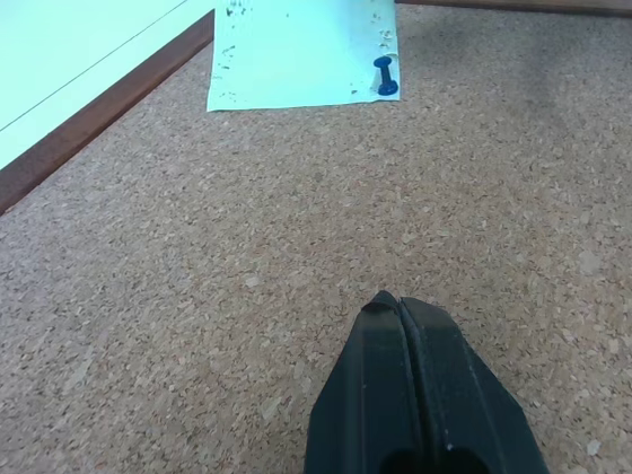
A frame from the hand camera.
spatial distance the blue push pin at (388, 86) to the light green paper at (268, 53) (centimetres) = 6.5
